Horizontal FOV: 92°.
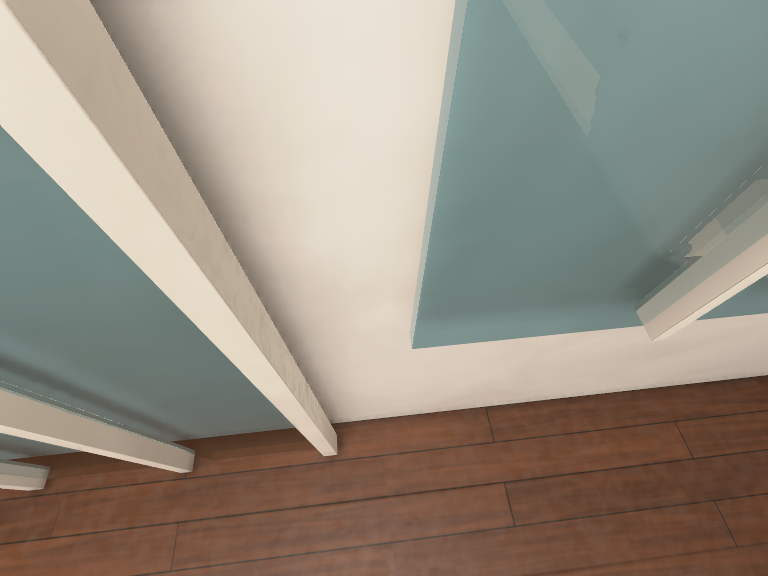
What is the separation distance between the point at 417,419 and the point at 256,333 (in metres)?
1.048

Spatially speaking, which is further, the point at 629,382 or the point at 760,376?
the point at 760,376

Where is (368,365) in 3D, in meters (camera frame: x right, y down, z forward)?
(-0.038, 0.190, 0.911)

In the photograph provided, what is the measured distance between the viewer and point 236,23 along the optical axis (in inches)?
10.81

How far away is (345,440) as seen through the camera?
136.1 centimetres

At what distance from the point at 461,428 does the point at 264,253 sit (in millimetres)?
1140

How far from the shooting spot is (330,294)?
61.1 cm

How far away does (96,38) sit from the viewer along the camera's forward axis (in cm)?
22.4

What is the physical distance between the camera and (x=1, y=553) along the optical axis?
1184mm

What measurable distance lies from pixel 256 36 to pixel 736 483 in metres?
1.869

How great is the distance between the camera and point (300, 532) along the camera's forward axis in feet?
3.978

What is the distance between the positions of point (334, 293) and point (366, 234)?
0.503 feet

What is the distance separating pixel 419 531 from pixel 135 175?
52.31 inches

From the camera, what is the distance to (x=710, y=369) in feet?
4.303

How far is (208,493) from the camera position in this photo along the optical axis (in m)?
1.272

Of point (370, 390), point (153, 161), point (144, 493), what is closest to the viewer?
point (153, 161)

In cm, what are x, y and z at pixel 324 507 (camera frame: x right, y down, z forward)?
(-20.0, 73.8, 125.0)

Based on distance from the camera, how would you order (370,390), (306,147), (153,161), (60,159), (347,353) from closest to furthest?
(60,159), (153,161), (306,147), (347,353), (370,390)

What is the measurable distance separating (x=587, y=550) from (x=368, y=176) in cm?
140.4

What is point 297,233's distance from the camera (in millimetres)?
477

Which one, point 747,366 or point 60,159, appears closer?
point 60,159

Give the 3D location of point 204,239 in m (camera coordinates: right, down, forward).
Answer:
(-0.171, -0.046, 0.355)

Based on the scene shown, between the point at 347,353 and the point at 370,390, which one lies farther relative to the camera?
the point at 370,390
